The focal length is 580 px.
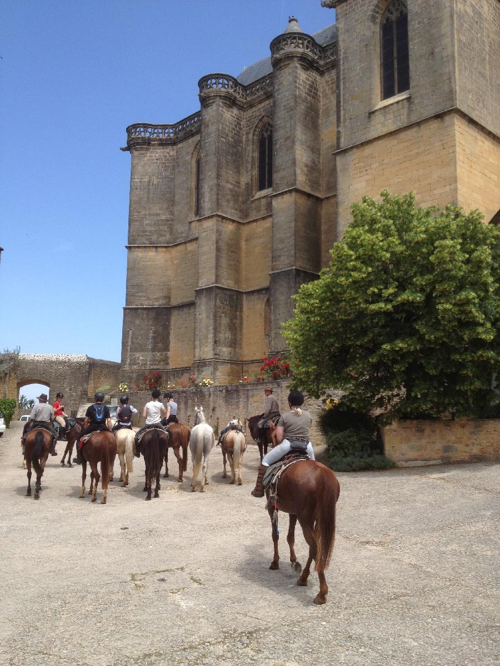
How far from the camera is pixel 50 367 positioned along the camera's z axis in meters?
34.9

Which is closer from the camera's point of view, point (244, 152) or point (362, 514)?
point (362, 514)

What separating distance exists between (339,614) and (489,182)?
1747 cm

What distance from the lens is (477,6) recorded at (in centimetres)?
1962

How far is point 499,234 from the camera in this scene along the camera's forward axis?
12289mm

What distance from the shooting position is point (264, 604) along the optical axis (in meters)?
4.86

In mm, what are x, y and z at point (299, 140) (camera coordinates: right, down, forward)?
(2074, -8121, 24625)

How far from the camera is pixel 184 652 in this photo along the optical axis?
3.91 meters

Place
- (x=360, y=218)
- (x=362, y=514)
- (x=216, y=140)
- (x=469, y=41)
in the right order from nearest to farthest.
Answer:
(x=362, y=514) < (x=360, y=218) < (x=469, y=41) < (x=216, y=140)

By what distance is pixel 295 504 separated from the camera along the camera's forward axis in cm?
534

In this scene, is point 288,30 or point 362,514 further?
point 288,30

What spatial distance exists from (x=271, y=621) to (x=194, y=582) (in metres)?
1.18

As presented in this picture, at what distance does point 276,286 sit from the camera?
79.7 feet

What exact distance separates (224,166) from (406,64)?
10.4 m

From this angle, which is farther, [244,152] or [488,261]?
[244,152]

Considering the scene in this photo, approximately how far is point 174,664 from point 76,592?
5.66ft

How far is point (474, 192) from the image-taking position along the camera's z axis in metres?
18.2

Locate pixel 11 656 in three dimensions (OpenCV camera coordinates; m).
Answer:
(-1.57, 2.14, 3.85)

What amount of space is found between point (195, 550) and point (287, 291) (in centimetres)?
1791

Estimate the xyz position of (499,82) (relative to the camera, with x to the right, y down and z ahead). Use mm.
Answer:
(8764, -8803, 20484)

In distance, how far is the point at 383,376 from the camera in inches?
495

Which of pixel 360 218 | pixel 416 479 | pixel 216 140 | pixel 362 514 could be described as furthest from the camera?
pixel 216 140

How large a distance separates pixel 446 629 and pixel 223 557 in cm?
264
